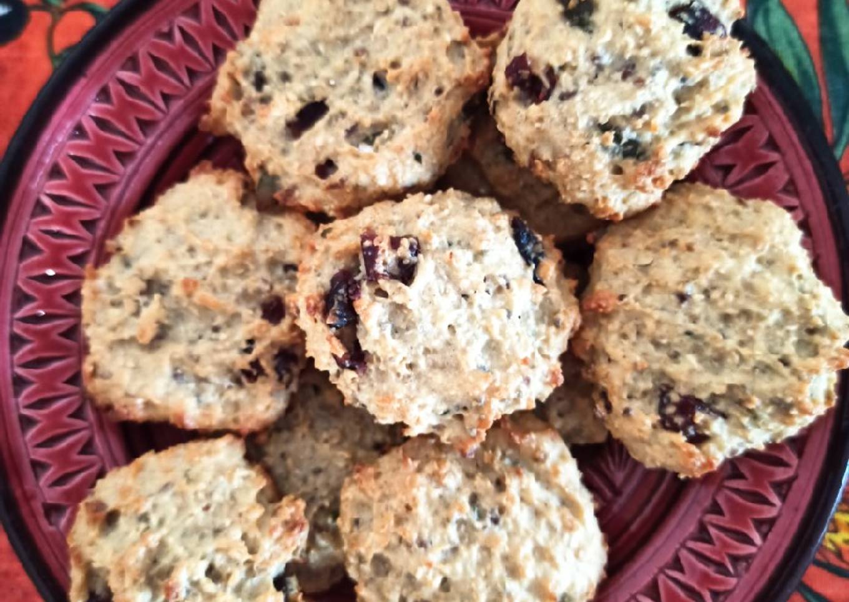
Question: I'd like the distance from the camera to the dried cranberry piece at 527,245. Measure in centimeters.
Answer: Maybe 26.7 cm.

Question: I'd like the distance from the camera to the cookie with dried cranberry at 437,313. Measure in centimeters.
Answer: Maybe 25.2 cm.

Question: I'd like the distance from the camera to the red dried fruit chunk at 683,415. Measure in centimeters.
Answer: Maybe 26.6 cm.

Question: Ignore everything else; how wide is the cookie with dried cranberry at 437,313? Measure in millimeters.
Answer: Approximately 63 mm.

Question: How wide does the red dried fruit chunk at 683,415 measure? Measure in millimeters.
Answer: Looks like 10 mm.

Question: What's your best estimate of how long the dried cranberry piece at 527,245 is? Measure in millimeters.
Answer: I'd put the dried cranberry piece at 527,245 at 17 mm.

